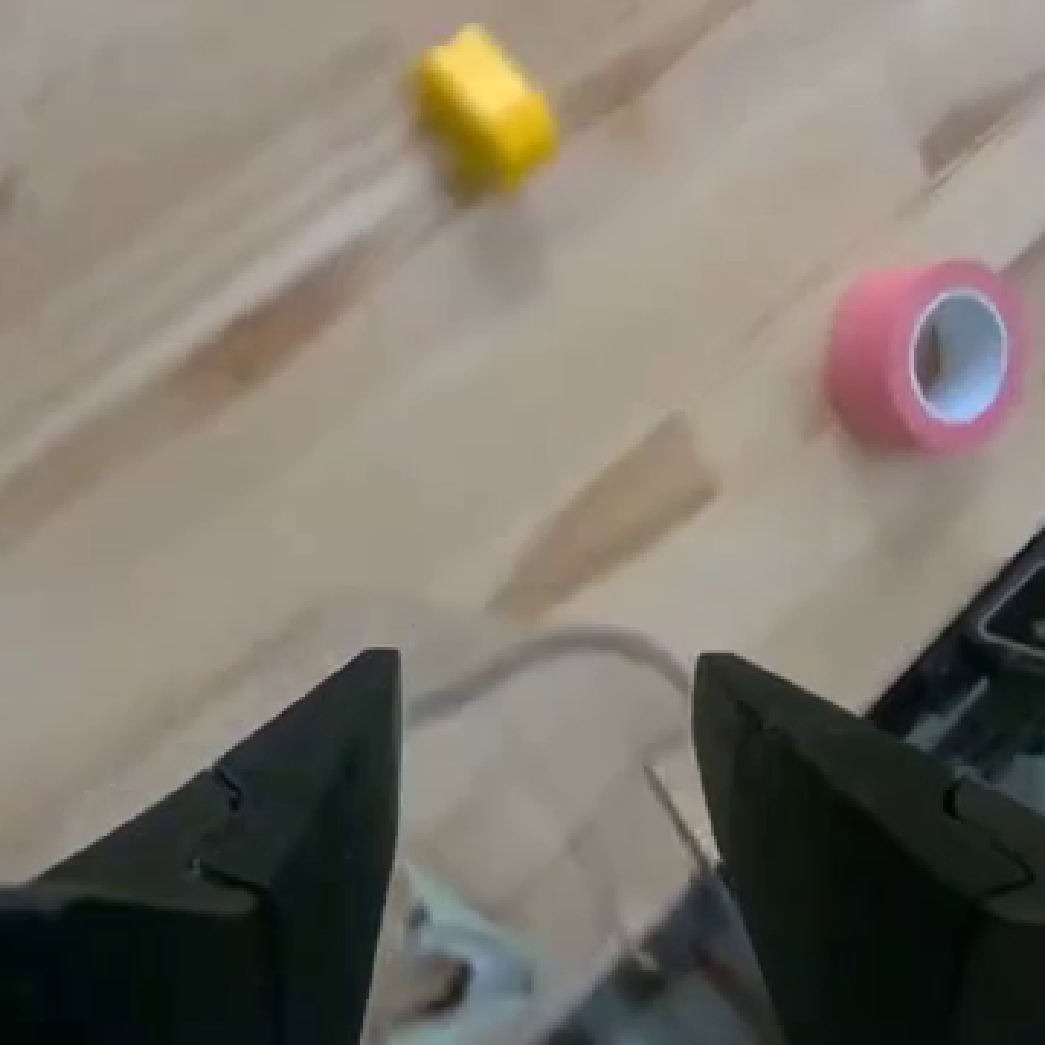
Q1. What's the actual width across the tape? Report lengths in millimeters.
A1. 66mm

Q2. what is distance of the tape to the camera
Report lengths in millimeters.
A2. 318mm

